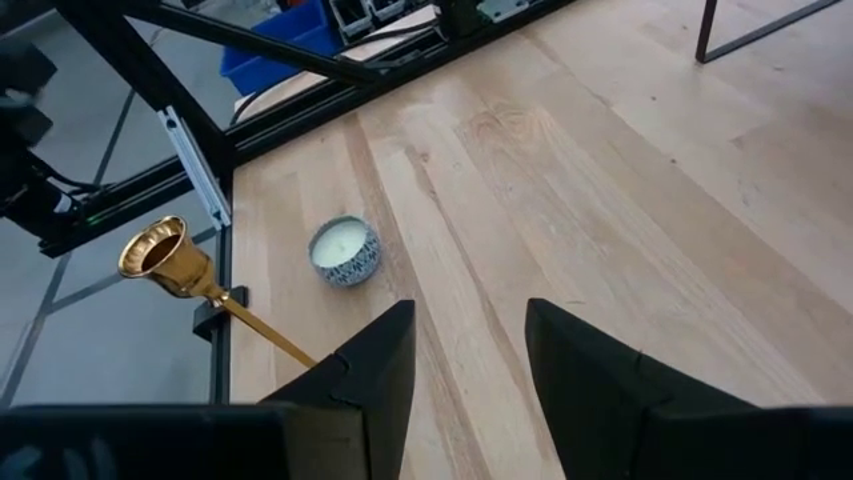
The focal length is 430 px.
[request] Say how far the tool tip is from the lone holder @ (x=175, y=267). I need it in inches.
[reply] About 5.5 inches
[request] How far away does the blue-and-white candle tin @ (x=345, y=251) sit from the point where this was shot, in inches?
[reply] About 14.5 inches
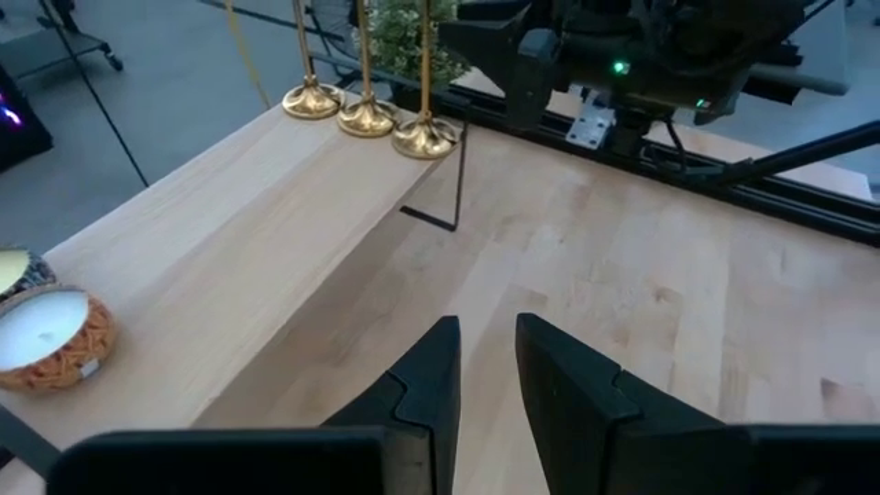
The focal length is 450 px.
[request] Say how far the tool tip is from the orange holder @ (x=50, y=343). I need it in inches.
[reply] About 10.4 inches
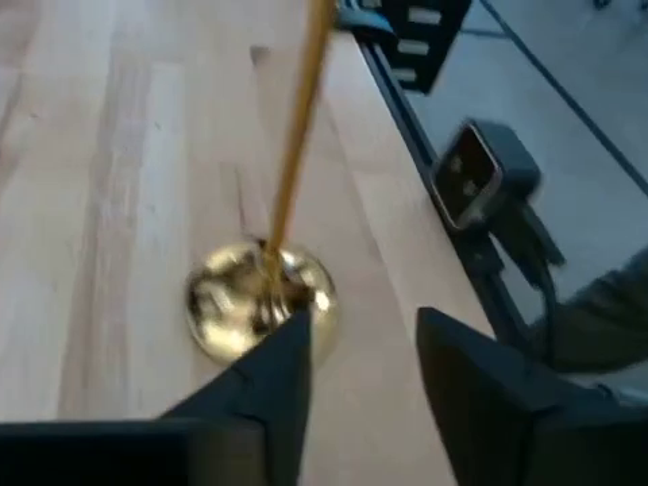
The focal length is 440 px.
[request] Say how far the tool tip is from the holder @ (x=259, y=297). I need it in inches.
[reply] About 3.0 inches
